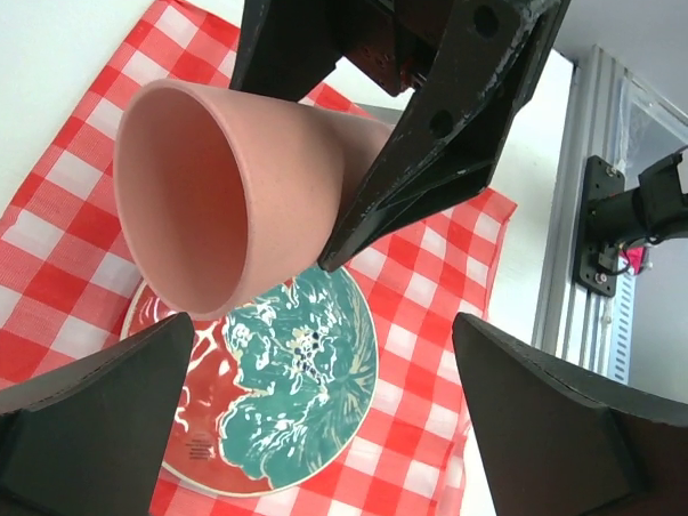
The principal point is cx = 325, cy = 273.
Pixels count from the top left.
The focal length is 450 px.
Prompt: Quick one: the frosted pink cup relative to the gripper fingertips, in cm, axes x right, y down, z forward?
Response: (-5.5, -5.8, 5.1)

